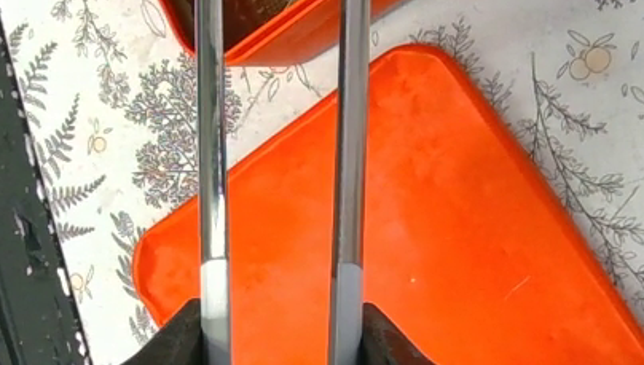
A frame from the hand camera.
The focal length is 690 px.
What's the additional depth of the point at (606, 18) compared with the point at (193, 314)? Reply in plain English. The point at (606, 18) sits 0.156m further back.
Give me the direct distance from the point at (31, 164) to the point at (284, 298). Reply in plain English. That's roughly 0.153m.
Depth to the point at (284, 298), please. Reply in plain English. It's 0.319m away.
